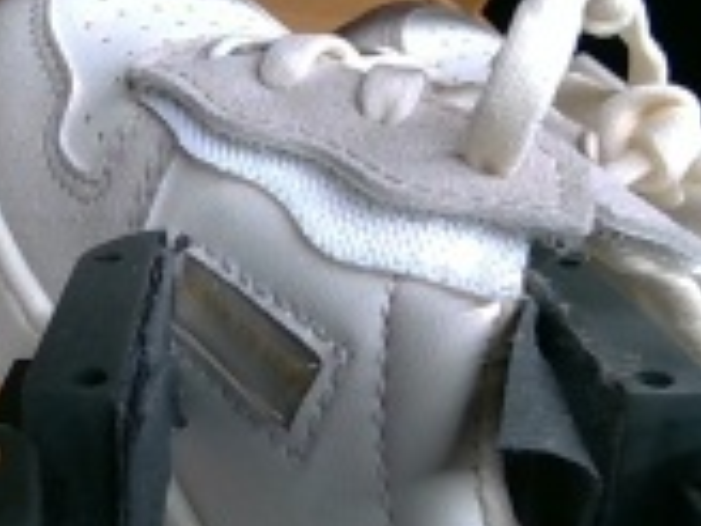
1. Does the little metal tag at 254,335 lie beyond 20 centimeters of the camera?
no
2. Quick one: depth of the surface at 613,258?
10.9 centimeters
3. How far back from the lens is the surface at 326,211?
9.9 centimeters
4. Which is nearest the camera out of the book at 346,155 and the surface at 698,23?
I can't tell, because I don't see any book.
